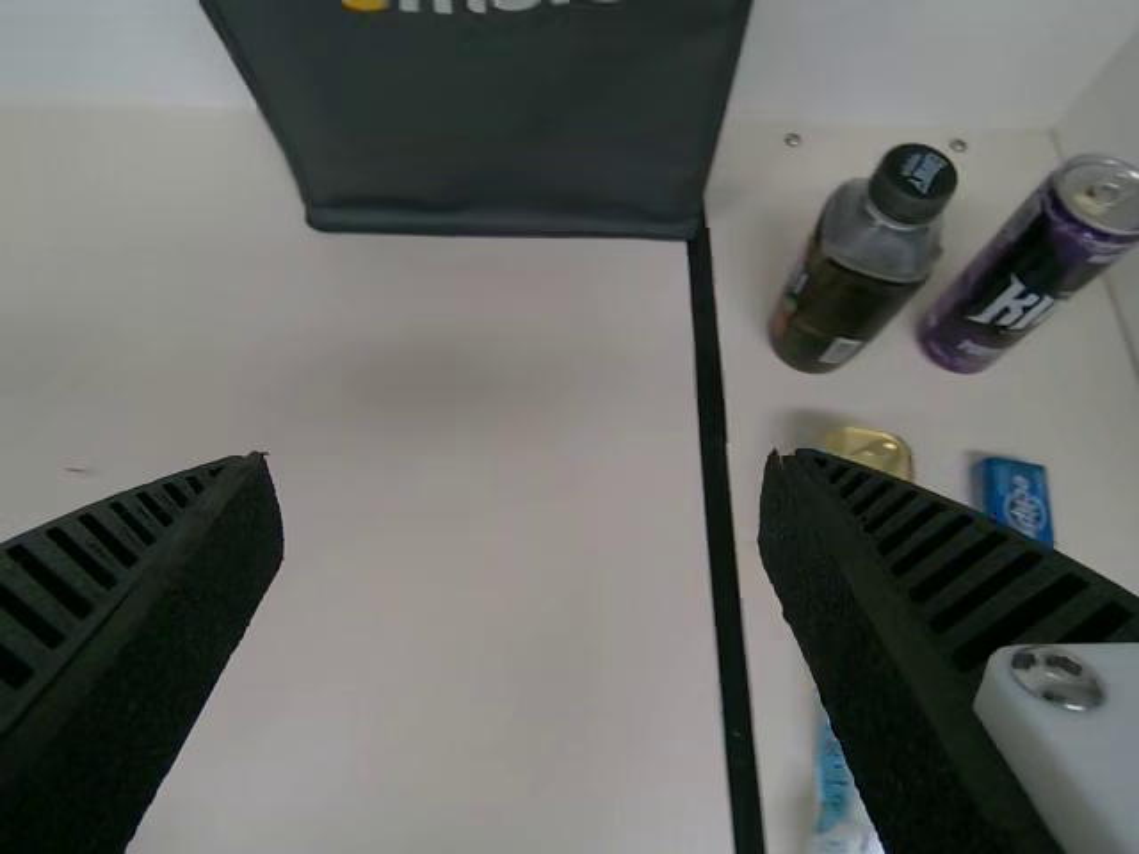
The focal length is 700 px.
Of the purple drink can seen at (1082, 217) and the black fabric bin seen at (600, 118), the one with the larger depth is the black fabric bin.
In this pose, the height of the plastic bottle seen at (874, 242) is 16.7 cm.
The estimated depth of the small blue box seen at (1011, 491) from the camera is 43.2 cm.
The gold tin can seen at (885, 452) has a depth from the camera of 42.9 cm.
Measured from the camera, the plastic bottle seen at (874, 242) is 37.9 cm away.
